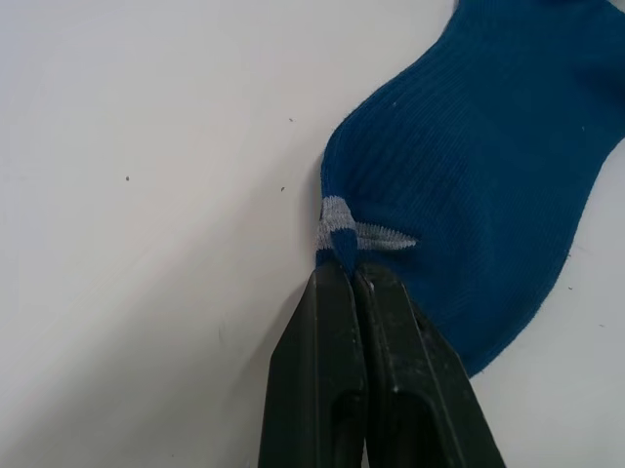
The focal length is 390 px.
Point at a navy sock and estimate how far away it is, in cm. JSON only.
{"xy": [459, 175], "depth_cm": 10.9}
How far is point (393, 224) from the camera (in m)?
0.10
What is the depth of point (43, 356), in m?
0.08
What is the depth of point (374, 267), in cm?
8.3
